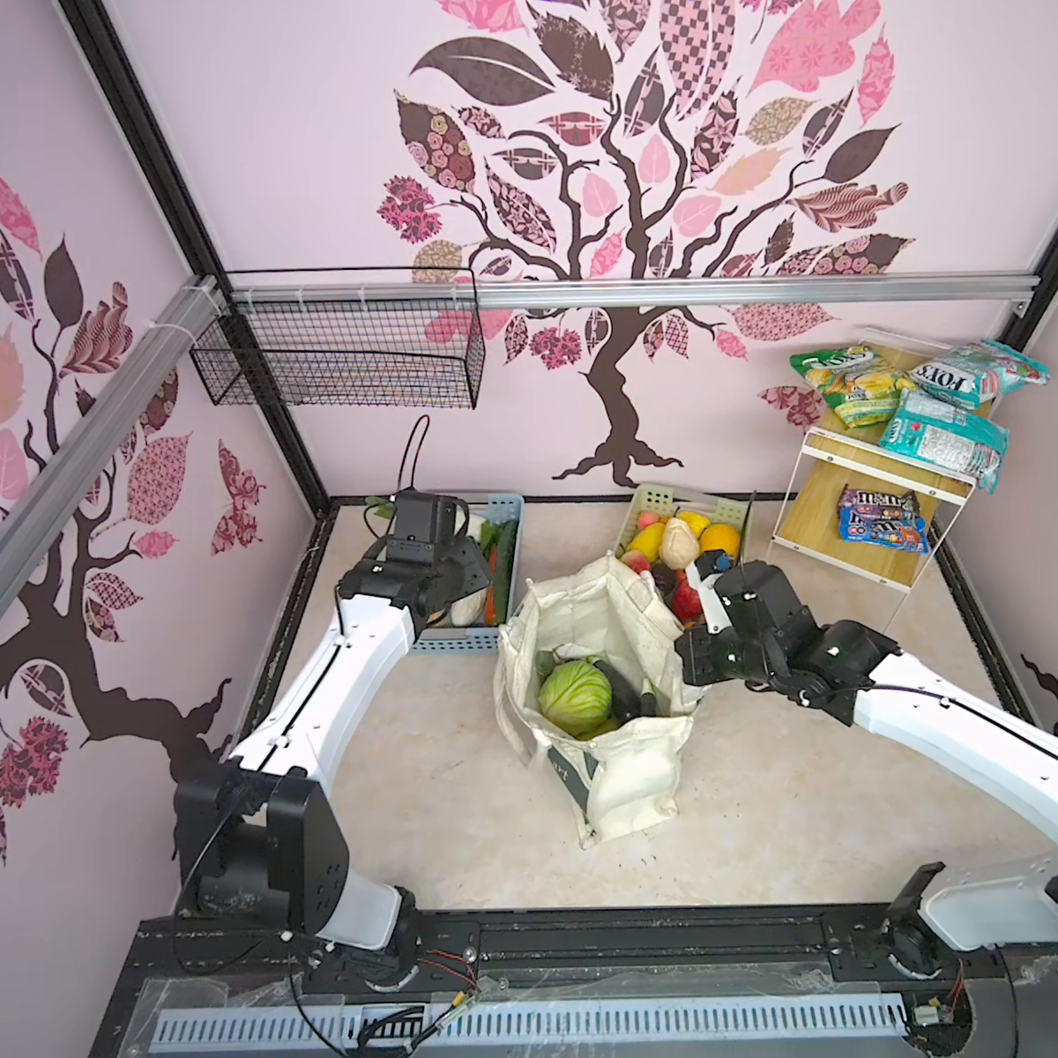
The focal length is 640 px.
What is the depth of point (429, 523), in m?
0.64
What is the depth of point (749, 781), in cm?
89.1
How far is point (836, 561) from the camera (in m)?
0.94
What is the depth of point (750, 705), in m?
0.97
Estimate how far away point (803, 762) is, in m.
0.91
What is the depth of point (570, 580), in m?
0.82
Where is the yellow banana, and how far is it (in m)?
(647, 542), 1.096 m
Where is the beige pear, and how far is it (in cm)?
(679, 545), 104.9 cm
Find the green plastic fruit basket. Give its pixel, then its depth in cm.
(714, 506), 112.8 cm
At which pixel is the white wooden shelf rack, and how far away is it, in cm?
(853, 500), 98.3 cm
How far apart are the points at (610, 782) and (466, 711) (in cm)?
29.6
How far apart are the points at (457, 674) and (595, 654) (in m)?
0.22
